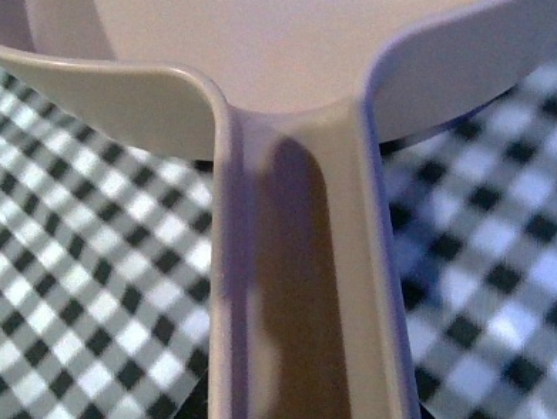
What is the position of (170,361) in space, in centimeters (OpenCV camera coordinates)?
(-3.8, 5.3, 19.3)

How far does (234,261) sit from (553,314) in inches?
4.71

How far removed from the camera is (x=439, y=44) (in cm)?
11.4

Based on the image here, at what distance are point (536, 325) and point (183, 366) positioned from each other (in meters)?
0.11

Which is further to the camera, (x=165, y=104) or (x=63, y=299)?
(x=63, y=299)

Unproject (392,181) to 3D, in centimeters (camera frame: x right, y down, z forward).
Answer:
(4.0, -0.9, 20.7)

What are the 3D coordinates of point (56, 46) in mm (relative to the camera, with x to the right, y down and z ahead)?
(-80, -58, 206)

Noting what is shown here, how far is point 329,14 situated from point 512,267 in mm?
102

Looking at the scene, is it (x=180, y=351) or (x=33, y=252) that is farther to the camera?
(x=33, y=252)

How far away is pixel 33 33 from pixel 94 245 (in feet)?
0.27

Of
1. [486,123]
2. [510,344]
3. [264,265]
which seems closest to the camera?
[264,265]

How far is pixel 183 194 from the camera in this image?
0.23 m

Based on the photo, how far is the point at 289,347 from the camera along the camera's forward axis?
0.315ft

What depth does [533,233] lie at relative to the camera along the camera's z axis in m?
0.18

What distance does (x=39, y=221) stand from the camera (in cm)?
24.6

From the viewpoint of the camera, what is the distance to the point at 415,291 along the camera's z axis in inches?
7.22

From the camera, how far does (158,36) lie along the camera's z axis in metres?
0.21

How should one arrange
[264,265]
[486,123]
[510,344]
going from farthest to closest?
1. [486,123]
2. [510,344]
3. [264,265]

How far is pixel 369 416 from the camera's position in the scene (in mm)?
80

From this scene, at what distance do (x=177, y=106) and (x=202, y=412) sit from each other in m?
0.07

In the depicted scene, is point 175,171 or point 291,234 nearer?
point 291,234

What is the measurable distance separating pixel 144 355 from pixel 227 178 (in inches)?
4.72

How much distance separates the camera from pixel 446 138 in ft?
0.69
